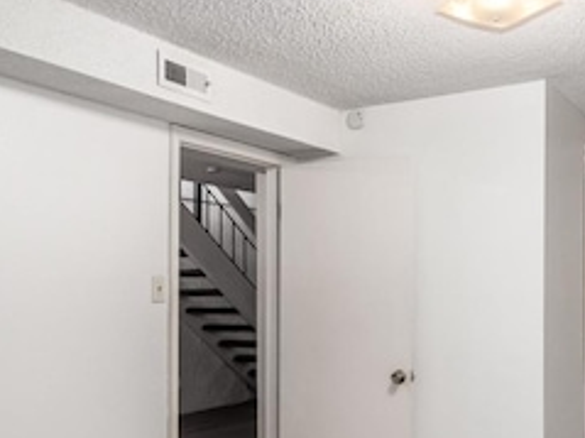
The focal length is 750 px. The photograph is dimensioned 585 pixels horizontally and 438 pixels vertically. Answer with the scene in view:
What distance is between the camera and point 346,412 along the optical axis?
3.87m

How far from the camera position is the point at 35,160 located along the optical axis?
9.57 feet

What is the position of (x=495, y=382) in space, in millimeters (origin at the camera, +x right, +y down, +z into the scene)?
(997, 805, 3546)

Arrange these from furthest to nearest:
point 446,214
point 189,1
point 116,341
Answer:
point 446,214, point 116,341, point 189,1

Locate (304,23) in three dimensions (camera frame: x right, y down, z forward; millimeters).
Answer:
(52, -727, 2885)

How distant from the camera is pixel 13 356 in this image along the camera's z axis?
9.10 ft

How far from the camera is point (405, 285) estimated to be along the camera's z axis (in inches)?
149

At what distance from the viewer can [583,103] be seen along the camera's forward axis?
3.97 m

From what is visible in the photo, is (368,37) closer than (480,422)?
Yes

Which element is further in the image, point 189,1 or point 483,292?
point 483,292

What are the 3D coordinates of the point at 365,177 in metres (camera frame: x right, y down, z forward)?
(0.39, -0.21, 3.94)

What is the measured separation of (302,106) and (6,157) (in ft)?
5.25

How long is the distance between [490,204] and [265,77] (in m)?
1.25

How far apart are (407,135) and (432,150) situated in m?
0.17

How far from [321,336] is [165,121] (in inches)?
55.5

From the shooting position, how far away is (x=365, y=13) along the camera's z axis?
9.10ft

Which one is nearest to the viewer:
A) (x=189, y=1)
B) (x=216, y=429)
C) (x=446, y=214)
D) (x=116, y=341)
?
(x=189, y=1)

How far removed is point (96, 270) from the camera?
10.2 feet

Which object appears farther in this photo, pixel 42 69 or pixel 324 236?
pixel 324 236

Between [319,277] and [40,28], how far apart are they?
6.50ft

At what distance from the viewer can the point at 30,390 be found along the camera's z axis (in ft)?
9.26

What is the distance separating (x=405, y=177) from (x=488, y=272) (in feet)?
2.14

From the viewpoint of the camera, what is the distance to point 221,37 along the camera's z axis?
306cm
